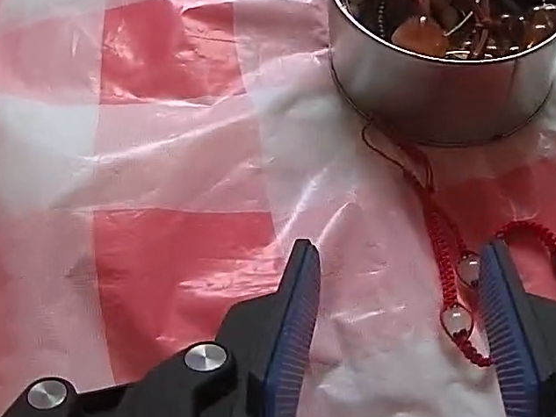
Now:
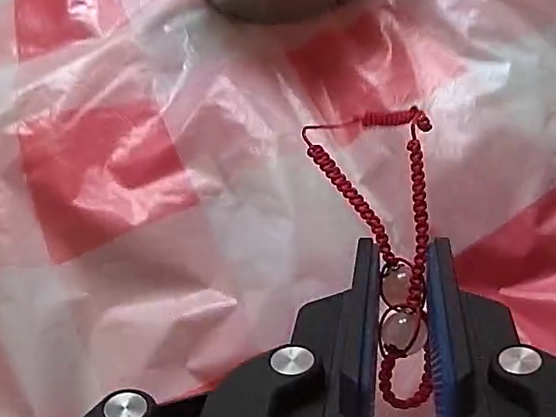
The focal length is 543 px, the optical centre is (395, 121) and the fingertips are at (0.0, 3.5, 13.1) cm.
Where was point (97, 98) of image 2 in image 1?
[199, 199]
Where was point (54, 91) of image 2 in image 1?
[147, 176]
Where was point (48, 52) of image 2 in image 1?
[139, 102]
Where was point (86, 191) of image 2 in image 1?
[175, 328]
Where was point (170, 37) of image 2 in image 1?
[294, 129]
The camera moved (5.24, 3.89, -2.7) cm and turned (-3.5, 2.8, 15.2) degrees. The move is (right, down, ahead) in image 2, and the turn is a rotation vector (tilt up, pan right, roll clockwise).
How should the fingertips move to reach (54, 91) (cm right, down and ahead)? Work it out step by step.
In image 1: (147, 176)
Lens distortion: too large to triangulate
Estimated depth: about 18.0 cm
Right of the camera: about -13.1 cm
Down from the camera: about -1.1 cm
Offset = (right, down, depth) - fingertips = (-13.1, -1.1, 18.0) - (0.0, 3.5, 13.1) = (-13.1, -4.6, 4.9) cm
If I closed now, would that point be between the fingertips? no
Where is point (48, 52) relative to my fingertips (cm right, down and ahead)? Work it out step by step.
In image 1: (139, 102)
Lens distortion: too large to triangulate
Estimated depth: about 20.3 cm
Right of the camera: about -15.3 cm
Down from the camera: about -3.0 cm
Offset = (right, down, depth) - fingertips = (-15.3, -3.0, 20.3) - (0.0, 3.5, 13.1) = (-15.3, -6.5, 7.2) cm
If I closed now, would that point be between the fingertips? no
